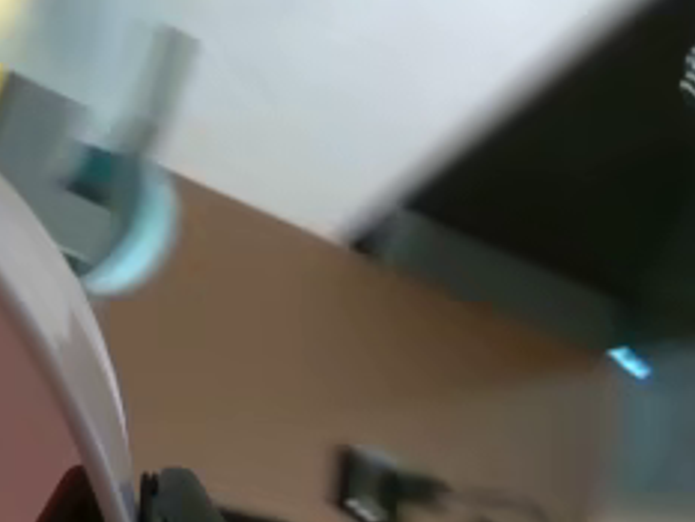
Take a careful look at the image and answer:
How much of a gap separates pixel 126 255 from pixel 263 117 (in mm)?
436

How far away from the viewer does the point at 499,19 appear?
2.616 ft

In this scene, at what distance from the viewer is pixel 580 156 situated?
141.1 cm

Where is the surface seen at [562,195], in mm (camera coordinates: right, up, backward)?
(289, 96, -1463)

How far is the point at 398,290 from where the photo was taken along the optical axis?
1.407 meters

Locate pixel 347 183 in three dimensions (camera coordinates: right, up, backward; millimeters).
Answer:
(-5, 90, -1139)

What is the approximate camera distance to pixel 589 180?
1.471m

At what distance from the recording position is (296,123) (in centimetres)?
98.9

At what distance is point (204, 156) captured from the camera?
3.570 feet

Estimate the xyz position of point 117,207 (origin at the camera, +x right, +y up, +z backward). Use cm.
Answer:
(-13.9, 3.2, -57.5)

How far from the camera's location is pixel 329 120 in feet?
3.208

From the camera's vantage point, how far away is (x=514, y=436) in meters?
1.520

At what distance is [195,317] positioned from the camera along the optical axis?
1227mm
